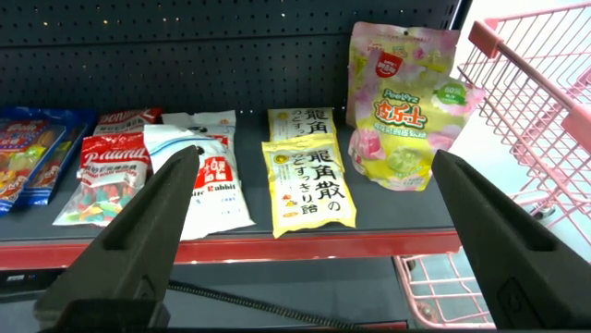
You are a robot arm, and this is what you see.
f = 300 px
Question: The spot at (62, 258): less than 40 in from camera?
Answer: Yes

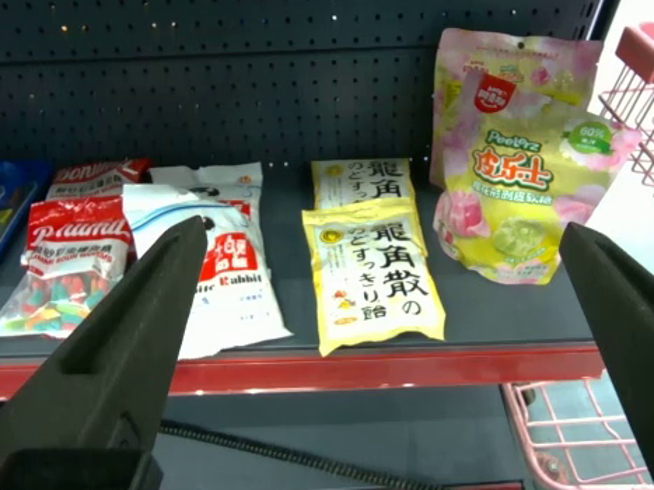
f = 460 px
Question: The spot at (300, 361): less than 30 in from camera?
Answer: Yes

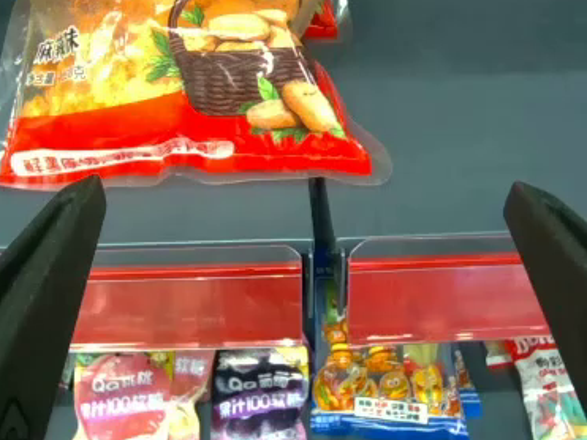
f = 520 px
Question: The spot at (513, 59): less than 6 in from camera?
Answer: No

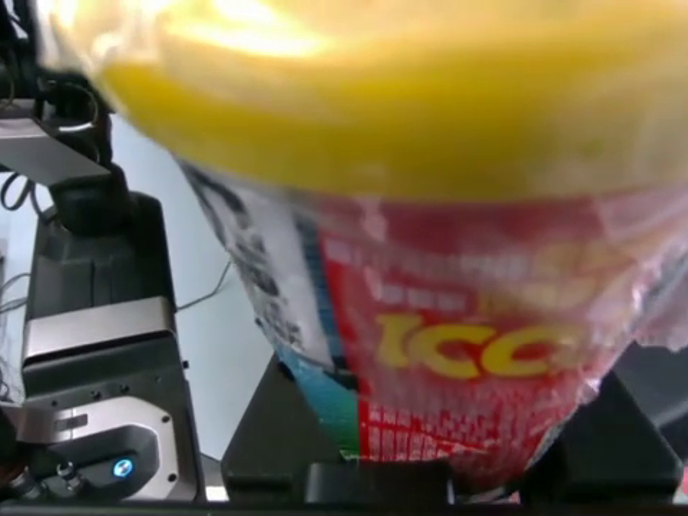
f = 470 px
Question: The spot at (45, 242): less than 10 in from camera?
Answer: No

